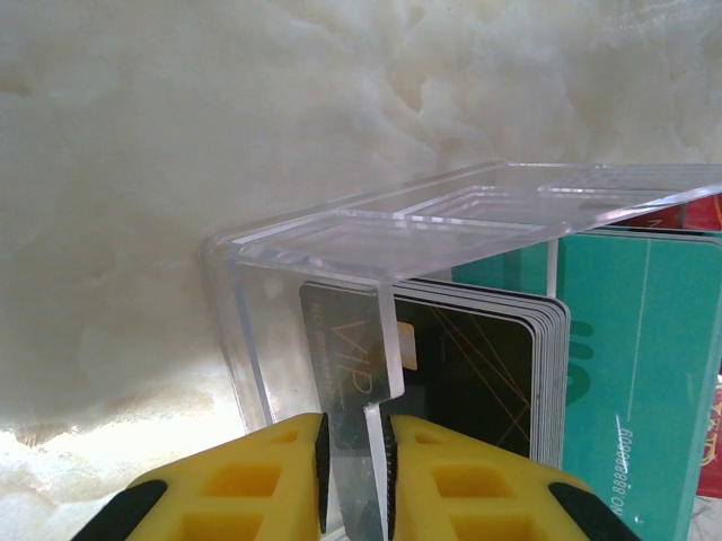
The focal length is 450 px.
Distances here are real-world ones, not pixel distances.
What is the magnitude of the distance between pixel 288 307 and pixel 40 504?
68 millimetres

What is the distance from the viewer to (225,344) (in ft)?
0.351

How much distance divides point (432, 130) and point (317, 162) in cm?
3.7

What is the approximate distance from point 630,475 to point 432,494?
2.85 inches

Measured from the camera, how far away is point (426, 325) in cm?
8.7

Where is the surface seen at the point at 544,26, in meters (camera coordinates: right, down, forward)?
(0.059, -0.076, 0.135)

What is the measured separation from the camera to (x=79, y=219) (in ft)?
0.279

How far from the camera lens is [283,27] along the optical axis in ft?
0.313

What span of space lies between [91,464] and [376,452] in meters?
0.064

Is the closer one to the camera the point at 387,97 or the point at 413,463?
the point at 413,463

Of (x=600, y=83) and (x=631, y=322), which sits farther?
(x=600, y=83)

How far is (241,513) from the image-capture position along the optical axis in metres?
0.058

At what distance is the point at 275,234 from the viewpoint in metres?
0.106

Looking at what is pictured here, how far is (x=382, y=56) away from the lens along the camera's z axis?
0.359ft

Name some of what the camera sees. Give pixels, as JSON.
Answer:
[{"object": "clear tray", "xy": [340, 237]}]

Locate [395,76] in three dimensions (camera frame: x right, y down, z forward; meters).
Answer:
(0.011, -0.051, 0.113)

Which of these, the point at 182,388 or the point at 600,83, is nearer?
the point at 182,388

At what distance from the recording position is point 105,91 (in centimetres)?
8.2
